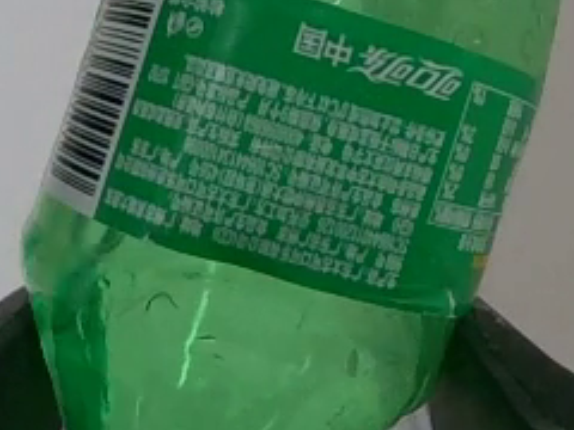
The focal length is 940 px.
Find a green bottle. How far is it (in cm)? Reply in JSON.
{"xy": [259, 232], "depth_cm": 9.8}
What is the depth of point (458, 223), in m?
0.104
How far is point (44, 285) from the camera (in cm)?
11.1
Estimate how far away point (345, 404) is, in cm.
10.5
